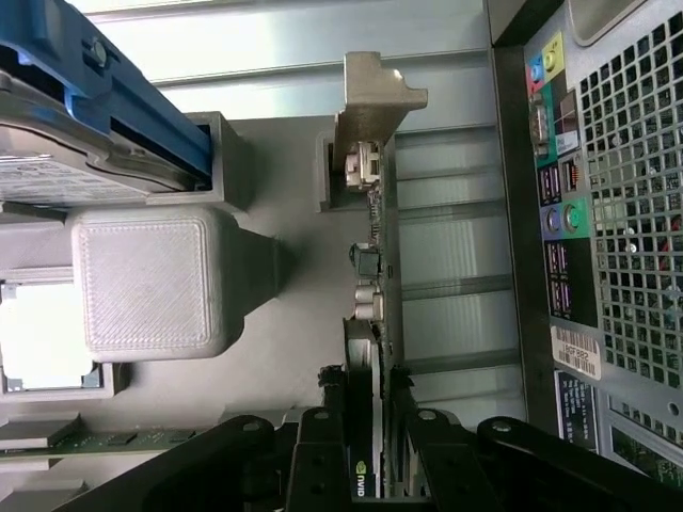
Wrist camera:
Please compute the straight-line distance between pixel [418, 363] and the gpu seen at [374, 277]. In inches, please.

The distance is about 3.5 inches.

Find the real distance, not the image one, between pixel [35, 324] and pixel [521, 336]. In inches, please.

Approximately 9.3 inches.

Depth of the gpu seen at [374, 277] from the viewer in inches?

The gpu seen at [374, 277] sits about 5.9 inches away.

